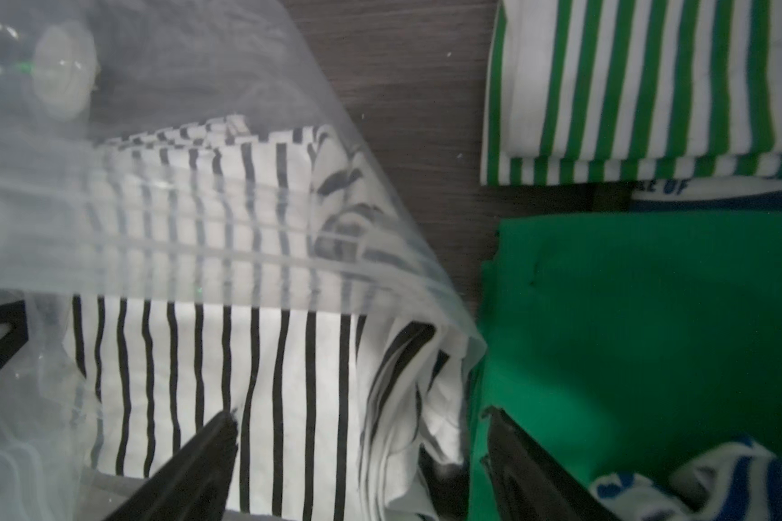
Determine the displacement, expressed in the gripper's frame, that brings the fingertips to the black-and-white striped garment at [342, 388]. 1.8 centimeters left, then 4.7 centimeters down, then 5.3 centimeters forward
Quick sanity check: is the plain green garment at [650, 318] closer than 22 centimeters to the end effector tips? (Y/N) Y
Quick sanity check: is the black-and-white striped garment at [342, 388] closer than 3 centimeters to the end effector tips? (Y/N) N
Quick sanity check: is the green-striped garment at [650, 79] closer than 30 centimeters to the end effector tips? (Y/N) Y
